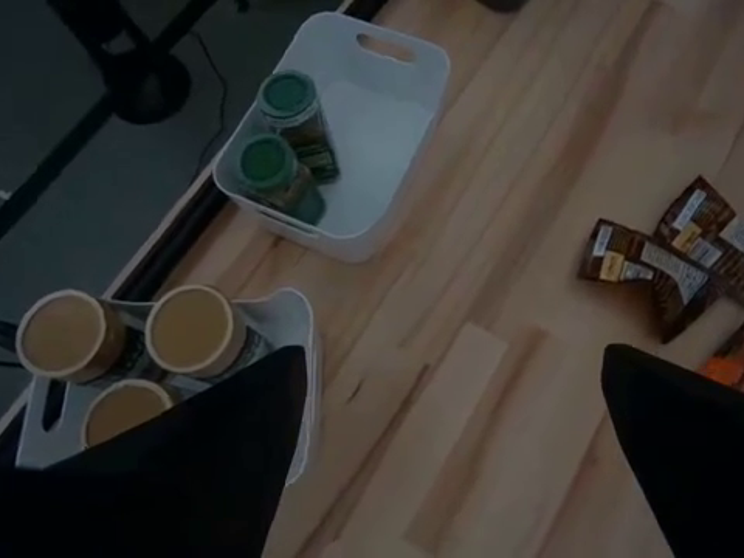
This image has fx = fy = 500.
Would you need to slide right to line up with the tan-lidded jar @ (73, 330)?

no

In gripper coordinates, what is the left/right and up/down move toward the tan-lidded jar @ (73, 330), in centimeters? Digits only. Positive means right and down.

[-22.8, 8.2]

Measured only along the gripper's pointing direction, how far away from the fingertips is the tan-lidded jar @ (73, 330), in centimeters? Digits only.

19.1

